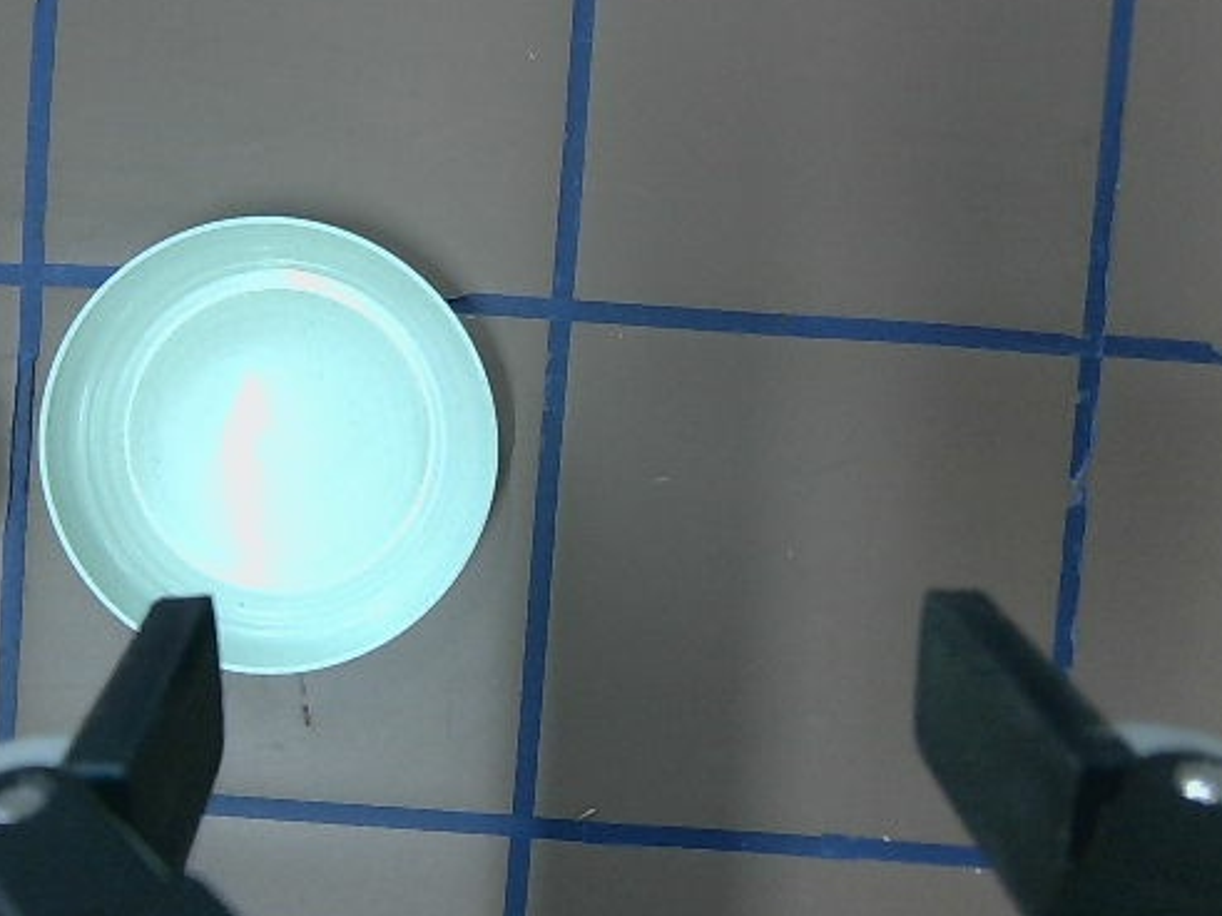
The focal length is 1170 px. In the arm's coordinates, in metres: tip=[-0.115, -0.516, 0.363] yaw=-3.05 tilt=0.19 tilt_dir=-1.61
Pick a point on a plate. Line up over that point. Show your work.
Plate: pixel (267, 434)
Spot straight below the gripper: (508, 407)
Error right in the image ≈ -0.108 m
Error up in the image ≈ -0.011 m
Image right, in the arm's axes = (cos(yaw), sin(yaw)) = (cos(-3.05), sin(-3.05)) = (-0.996, -0.091)
Image up, in the arm's axes = (-sin(yaw), cos(yaw)) = (0.091, -0.996)
Move = error right × image right + error up × image up = -0.108 × (-0.996, -0.091) + (-0.011) × (0.091, -0.996) = (0.107, 0.021) m
New position = tip + move = (-0.115, -0.516) + (0.107, 0.021) = (-0.008, -0.495) m
Distance to move = √(0.107² + 0.021²) = 0.109 m
Lined up to begin with (within 0.02 m)? 0.109 ≥ 0.02, so no
